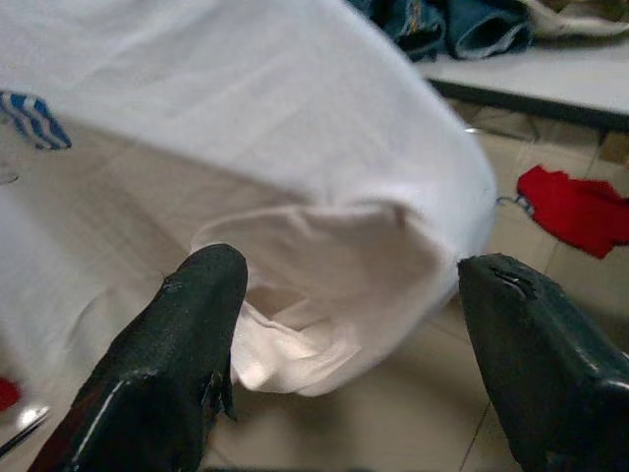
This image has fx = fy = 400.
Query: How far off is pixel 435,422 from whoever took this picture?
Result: 0.858 m.
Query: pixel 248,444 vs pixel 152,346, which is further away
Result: Pixel 248,444.
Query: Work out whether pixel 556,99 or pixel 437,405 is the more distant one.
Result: Pixel 437,405.
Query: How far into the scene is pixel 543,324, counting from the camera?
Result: 0.066 m.
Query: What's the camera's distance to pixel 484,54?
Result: 0.482 m.
